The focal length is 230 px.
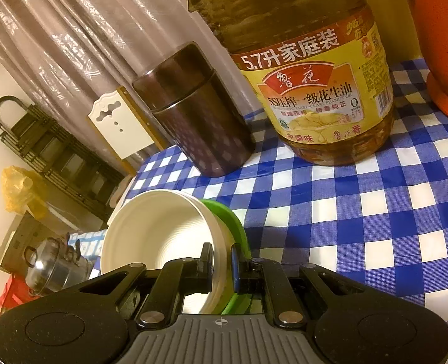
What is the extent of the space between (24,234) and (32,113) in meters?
1.257

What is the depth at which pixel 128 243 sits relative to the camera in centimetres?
18.6

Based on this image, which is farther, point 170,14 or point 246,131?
point 170,14

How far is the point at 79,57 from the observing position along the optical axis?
120.7cm

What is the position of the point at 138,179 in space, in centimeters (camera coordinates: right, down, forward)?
(-20.0, -0.6, 53.1)

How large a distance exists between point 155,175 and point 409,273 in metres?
0.484

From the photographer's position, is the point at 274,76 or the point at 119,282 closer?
the point at 119,282

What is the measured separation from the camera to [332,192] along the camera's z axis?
0.799ft

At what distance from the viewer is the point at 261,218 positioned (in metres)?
0.276

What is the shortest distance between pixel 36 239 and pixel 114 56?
48.28 inches

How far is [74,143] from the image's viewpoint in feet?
6.132

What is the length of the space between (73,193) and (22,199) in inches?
20.35

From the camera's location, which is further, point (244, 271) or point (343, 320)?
point (244, 271)

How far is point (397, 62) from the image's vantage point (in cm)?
29.1

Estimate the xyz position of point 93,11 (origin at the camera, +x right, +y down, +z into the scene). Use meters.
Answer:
(-0.770, -1.032, 0.967)

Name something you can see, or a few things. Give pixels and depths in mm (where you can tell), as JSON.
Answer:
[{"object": "white bowl", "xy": [156, 230], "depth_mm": 199}, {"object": "tin", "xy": [196, 113], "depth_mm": 314}, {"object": "checked worktop", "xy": [363, 211], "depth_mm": 207}, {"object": "green bowl", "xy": [232, 223]}]

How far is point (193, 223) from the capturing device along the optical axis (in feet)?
0.648

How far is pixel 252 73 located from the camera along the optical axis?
219 millimetres
